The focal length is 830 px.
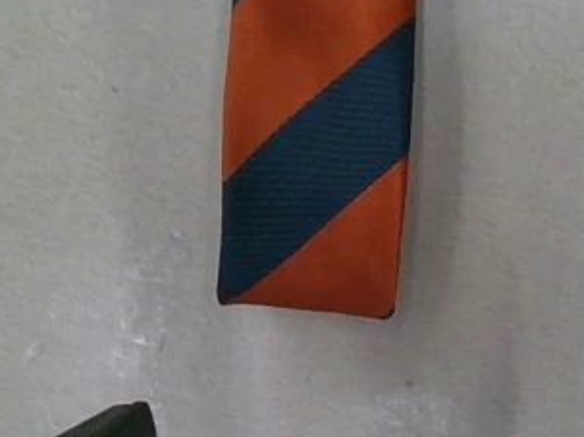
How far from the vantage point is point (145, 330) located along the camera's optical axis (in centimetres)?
19.9

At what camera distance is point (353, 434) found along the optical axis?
195 millimetres

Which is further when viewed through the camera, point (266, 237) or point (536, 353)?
point (536, 353)

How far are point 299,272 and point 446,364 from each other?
0.160ft

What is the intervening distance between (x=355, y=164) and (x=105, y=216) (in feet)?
0.223

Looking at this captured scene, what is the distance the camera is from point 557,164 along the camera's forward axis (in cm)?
17.6

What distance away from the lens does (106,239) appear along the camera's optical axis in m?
0.197

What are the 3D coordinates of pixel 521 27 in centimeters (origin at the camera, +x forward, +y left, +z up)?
(17.3, -4.8, 4.0)

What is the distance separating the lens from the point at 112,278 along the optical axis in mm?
199

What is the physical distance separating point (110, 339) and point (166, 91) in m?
0.059

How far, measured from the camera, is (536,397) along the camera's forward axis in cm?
18.5

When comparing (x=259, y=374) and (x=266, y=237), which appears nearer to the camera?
(x=266, y=237)

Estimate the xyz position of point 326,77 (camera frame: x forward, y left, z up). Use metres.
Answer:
(0.156, -0.007, 0.025)

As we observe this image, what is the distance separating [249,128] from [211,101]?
34mm

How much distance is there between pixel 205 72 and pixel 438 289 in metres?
0.070

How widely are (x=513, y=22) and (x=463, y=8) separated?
1.1 centimetres

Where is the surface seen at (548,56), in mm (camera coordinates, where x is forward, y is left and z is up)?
(173, -54, 34)

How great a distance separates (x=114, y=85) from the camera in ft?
0.626

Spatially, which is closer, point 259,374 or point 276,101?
point 276,101

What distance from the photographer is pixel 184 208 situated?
193 millimetres

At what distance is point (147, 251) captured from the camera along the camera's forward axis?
19.6 cm
